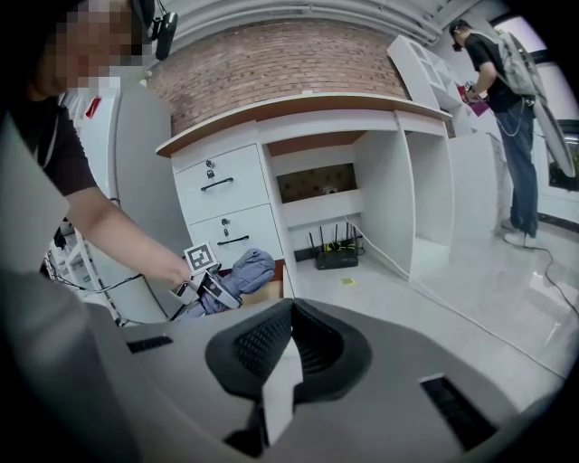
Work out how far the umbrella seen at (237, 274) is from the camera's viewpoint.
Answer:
approx. 0.329 meters
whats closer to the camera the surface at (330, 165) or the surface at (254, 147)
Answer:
the surface at (254, 147)
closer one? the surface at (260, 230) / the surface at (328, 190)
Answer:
the surface at (260, 230)
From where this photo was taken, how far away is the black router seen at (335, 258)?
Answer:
approx. 0.824 meters
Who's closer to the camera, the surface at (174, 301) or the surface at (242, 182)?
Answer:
the surface at (242, 182)
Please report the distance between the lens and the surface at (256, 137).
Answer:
approx. 0.350 meters
